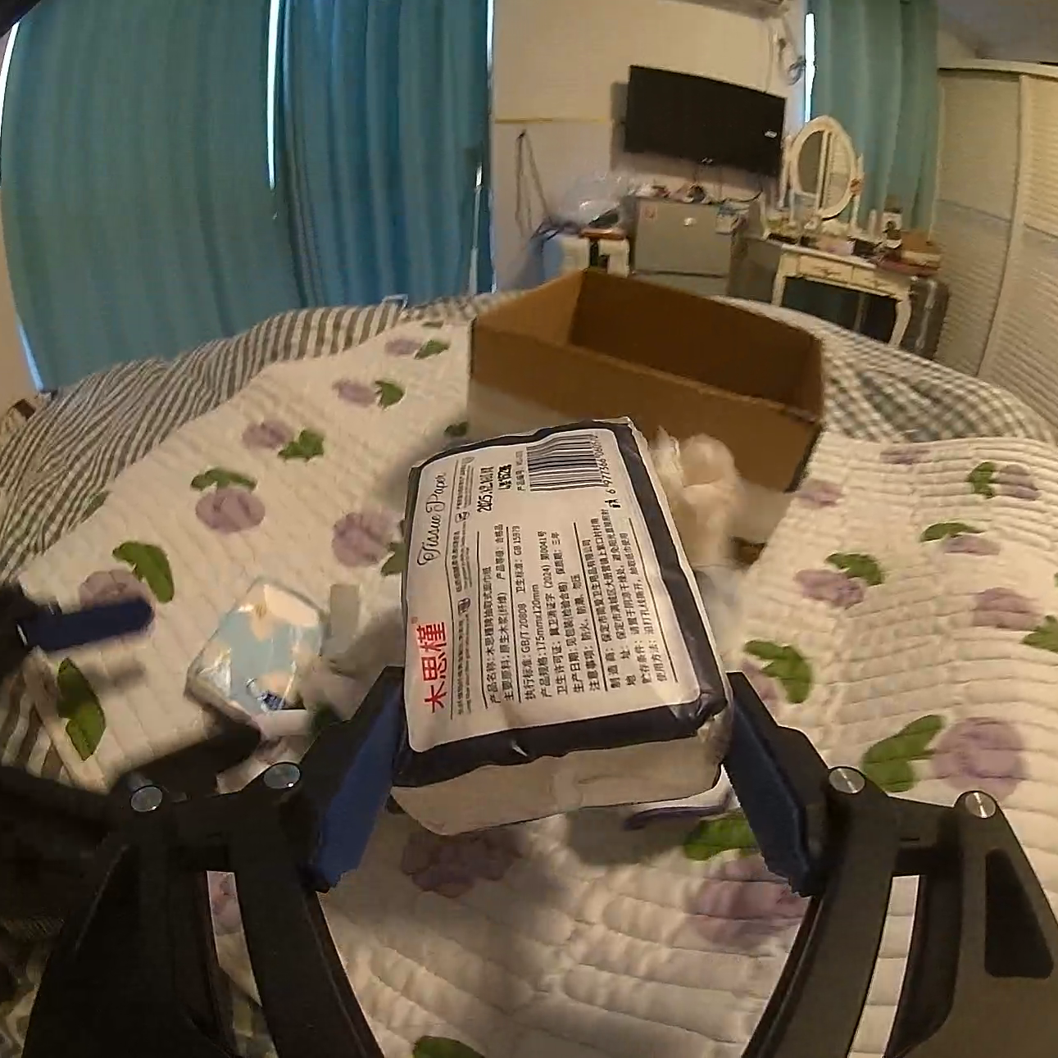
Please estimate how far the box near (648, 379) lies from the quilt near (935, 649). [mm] 208 mm
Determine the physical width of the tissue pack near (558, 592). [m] 0.067 m
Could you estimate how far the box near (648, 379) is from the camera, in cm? 25.8 cm
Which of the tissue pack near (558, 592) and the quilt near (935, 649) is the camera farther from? The quilt
